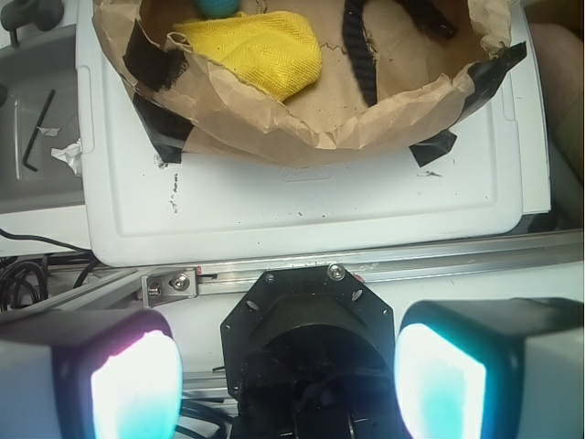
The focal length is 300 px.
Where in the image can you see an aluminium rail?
(430, 261)

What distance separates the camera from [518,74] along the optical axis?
0.27 metres

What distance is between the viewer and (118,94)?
0.27m

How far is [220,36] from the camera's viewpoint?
23.5 cm

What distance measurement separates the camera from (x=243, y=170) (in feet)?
0.90
